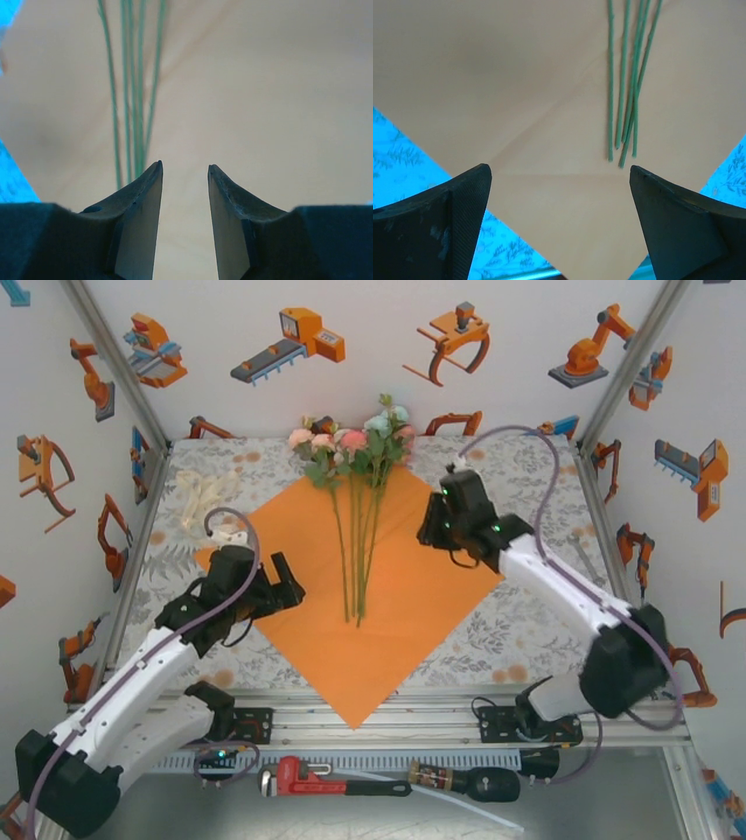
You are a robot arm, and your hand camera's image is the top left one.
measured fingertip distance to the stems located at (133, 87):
0.221m
